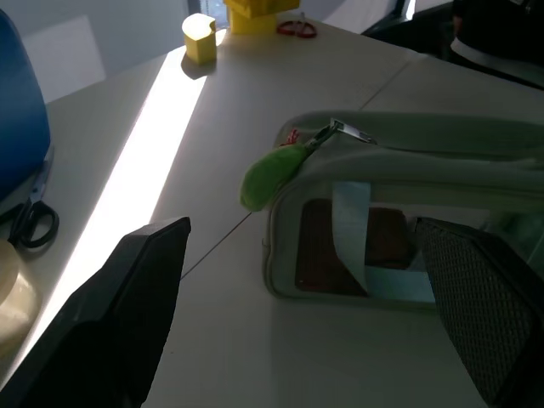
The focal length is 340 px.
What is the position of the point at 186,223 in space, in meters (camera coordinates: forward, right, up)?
(0.099, -0.026, -0.005)

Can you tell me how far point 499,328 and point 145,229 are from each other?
80mm

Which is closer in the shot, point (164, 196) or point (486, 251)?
point (486, 251)

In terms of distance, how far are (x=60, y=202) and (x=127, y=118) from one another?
0.189 metres

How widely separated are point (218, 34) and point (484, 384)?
2.765ft

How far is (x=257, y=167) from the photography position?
21.6 centimetres

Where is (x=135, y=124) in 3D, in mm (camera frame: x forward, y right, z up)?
(527, -218, 132)

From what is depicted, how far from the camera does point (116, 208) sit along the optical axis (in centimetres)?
40.5

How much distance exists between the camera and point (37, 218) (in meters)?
0.381

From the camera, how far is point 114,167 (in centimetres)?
45.8

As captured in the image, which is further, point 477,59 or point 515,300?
point 477,59

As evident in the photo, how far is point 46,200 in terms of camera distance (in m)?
0.414

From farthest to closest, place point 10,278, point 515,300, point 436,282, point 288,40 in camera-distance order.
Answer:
point 288,40
point 10,278
point 436,282
point 515,300

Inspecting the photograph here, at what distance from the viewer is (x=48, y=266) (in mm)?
349

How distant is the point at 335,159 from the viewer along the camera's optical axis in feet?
0.714

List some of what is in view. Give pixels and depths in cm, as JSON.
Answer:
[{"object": "keychain", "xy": [269, 173], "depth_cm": 21.7}]

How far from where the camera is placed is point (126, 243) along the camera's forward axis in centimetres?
7.5

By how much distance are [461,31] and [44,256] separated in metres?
1.000
